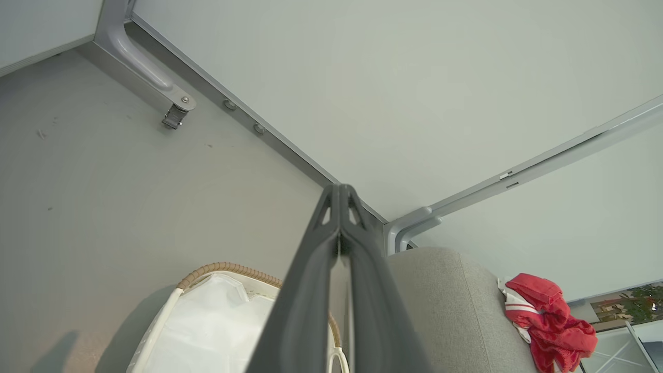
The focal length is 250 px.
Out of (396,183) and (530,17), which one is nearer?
(530,17)

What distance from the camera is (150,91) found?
2.032ft

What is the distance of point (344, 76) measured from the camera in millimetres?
636

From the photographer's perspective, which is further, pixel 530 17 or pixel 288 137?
pixel 288 137

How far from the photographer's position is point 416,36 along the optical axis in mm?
553

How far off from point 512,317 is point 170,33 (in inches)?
41.26

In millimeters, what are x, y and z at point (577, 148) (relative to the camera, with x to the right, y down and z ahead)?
(688, -137, 677)

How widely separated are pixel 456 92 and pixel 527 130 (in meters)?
0.240

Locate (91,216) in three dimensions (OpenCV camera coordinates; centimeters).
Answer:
(-42.1, 3.3, 42.2)

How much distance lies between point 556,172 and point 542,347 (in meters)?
0.511

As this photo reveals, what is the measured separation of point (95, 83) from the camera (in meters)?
0.528

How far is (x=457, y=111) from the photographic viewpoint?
659mm

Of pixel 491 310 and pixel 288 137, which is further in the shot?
pixel 288 137

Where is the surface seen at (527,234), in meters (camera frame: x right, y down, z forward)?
(0.742, 0.141, 0.941)

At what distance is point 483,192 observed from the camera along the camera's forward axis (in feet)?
2.738

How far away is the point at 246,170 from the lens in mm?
732

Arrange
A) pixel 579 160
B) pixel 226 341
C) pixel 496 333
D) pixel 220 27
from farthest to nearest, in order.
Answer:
pixel 579 160
pixel 220 27
pixel 496 333
pixel 226 341

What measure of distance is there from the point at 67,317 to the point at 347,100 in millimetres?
699

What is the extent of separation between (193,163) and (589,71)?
0.968 meters

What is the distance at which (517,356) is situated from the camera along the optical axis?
48.6cm

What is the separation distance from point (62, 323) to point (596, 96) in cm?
115.8

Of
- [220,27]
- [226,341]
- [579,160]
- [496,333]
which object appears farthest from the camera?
[579,160]

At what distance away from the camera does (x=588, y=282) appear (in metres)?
1.103
